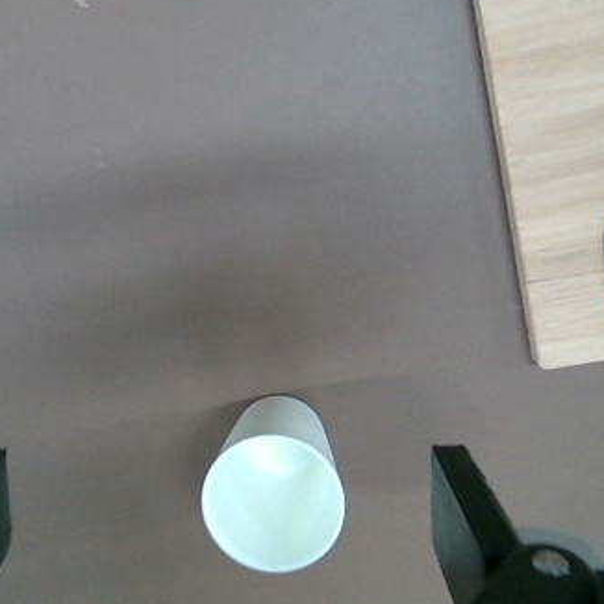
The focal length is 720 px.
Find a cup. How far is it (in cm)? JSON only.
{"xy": [273, 495], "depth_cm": 43.3}
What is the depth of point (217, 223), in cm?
44.0
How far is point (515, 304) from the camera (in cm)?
43.3
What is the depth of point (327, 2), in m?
0.42
